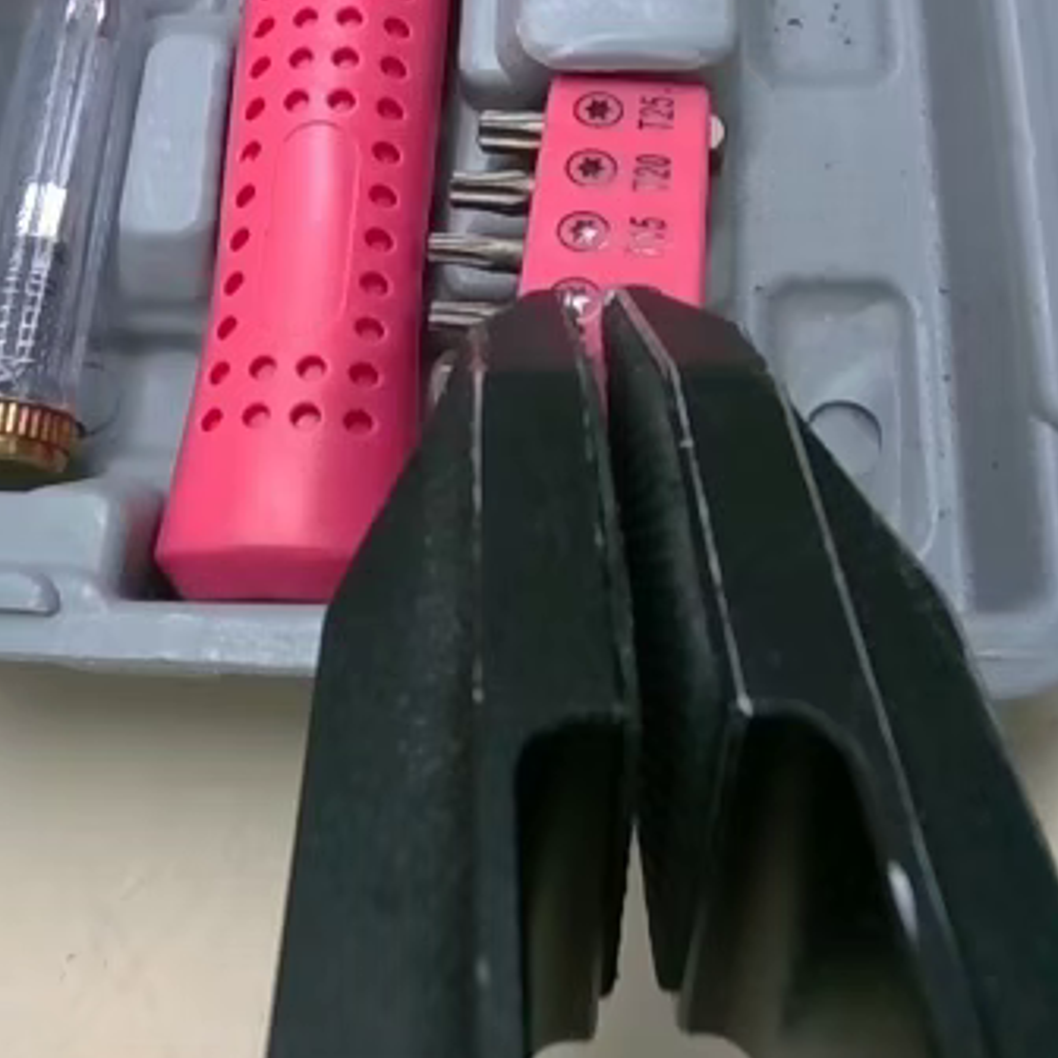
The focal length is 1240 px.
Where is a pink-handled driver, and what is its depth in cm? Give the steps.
Position in the image: (303, 184)
Edges: (229, 138), (437, 171)
Apparent span = √((437 − 229)² + (171 − 138)²) = 211 px
Actual span ≈ 2.1 cm
Depth = focal length × actual span / apparent span = 1240 × 2.1 / 211 = 12.3 cm
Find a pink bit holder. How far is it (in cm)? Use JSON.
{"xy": [618, 165], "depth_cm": 11.6}
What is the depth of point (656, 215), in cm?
11.4
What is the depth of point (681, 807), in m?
0.063
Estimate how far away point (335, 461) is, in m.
0.106
